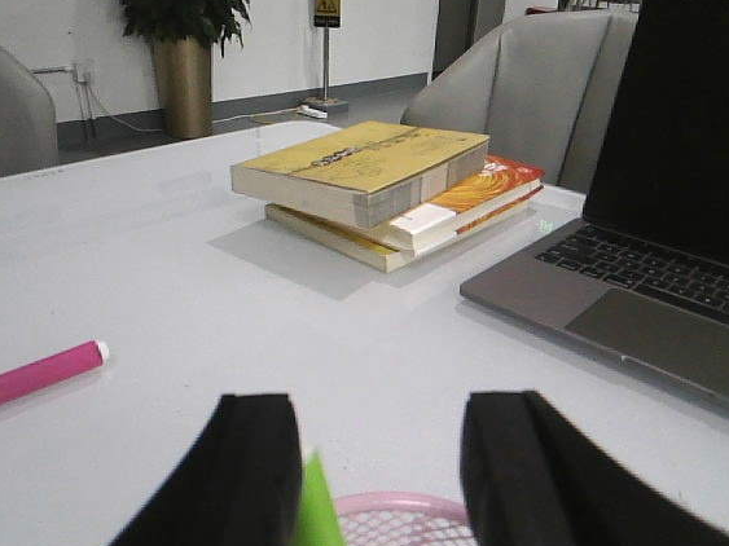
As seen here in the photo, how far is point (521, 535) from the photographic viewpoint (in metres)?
0.08

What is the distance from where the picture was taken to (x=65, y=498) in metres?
0.29

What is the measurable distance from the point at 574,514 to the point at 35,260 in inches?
19.68

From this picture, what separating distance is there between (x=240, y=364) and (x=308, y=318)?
67 millimetres

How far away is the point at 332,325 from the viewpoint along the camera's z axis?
1.421ft

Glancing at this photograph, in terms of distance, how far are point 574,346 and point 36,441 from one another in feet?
1.05

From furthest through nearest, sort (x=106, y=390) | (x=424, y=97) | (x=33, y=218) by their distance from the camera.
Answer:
(x=424, y=97), (x=33, y=218), (x=106, y=390)

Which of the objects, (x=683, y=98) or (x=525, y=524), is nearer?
(x=525, y=524)

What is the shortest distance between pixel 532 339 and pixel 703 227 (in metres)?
0.22

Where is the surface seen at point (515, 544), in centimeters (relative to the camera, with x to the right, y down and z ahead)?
(1.8, 3.3, 7.8)

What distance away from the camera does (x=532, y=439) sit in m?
0.10

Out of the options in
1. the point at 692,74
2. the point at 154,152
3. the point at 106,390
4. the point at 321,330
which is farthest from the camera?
the point at 154,152

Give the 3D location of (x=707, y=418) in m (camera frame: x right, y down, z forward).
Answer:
(0.194, 0.083, 0.365)

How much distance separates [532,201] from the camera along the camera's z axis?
667 millimetres

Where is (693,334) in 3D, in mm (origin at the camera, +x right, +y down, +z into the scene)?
(219, 41, 428)

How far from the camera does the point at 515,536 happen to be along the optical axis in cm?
7.9

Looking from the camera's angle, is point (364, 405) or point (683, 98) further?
point (683, 98)

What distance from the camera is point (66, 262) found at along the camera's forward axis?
19.49 inches

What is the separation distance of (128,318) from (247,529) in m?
0.38

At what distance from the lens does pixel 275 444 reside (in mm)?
97

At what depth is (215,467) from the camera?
0.09m

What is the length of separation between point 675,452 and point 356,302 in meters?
0.22

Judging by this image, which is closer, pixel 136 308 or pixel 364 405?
pixel 364 405
